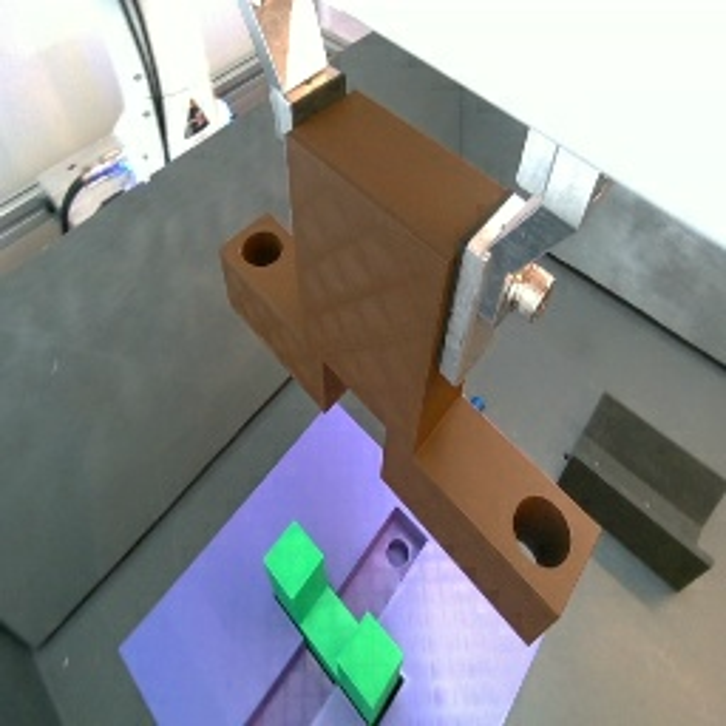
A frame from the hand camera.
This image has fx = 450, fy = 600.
**Question:** Give a pixel on the purple board, and its distance along the optical axis in mm.
**Answer:** x=228, y=611, 339mm

